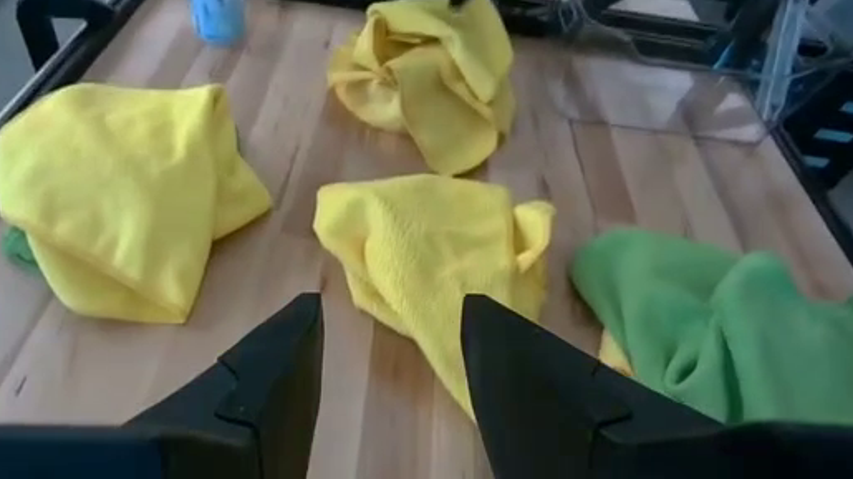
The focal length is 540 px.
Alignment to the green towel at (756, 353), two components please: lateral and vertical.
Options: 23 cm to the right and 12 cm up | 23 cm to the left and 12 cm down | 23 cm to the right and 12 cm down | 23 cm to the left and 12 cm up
23 cm to the right and 12 cm down
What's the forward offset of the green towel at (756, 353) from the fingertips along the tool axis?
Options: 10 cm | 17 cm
17 cm
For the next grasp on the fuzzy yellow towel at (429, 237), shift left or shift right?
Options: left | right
right
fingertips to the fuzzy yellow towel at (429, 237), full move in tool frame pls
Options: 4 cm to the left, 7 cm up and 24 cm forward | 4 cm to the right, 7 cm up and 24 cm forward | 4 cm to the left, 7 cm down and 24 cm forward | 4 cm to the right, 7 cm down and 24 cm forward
4 cm to the right, 7 cm down and 24 cm forward
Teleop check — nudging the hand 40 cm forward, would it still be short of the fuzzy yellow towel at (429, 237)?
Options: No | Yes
No
